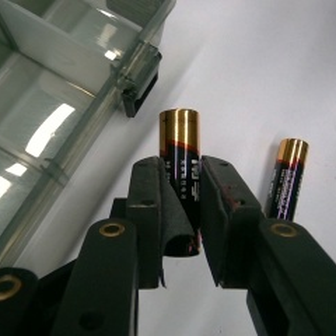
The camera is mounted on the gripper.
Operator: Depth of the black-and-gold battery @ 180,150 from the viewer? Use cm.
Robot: 12.3
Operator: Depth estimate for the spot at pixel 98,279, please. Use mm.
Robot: 57
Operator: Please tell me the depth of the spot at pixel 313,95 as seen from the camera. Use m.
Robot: 0.292
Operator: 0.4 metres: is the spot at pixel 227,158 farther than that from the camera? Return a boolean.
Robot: False
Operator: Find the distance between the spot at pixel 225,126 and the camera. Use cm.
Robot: 24.6
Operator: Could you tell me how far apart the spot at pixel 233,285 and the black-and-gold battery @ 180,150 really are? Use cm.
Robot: 5.7
